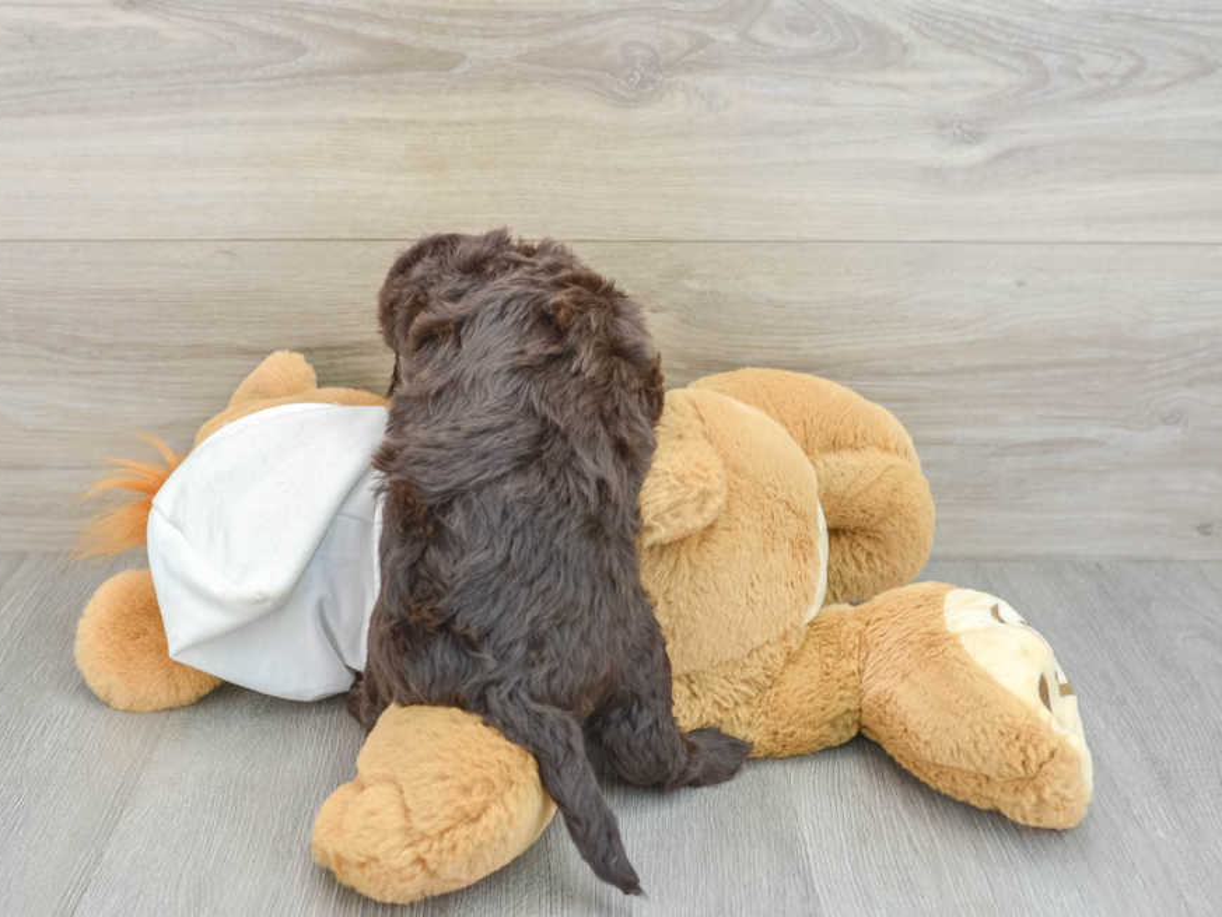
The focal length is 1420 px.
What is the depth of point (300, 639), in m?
0.836
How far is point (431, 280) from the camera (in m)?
0.792
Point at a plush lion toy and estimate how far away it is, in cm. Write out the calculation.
Position in the image: (727, 625)
Edge pixels: (83, 667), (1021, 618)
Size in the image = sqrt((1021 - 83)^2 + (667 - 618)^2) = 939 px
Physical size ≈ 53.0 cm
Depth = focal length * physical size / size in the image = 1420 * 53.0 / 939 = 80.1 cm
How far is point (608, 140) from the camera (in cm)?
91.8
